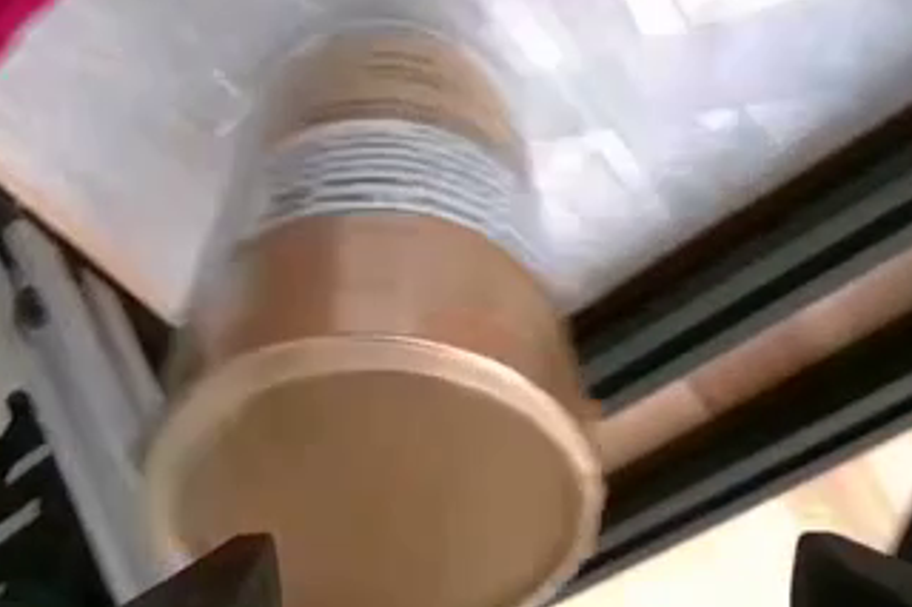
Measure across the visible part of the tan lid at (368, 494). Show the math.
True span ≈ 5.9 cm
Edges: (152, 494), (599, 494)
Span in pixels = 599 − 152 = 447 px
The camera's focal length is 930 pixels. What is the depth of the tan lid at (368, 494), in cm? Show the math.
Distance = focal length × true span / span in pixels = 930 × 5.9 / 447 = 12.3 cm
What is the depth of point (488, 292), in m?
0.120
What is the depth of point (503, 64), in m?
0.198
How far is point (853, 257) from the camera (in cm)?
21.1
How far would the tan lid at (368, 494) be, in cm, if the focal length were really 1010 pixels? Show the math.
Distance = focal length × true span / span in pixels = 1010 × 5.9 / 447 = 13.3 cm
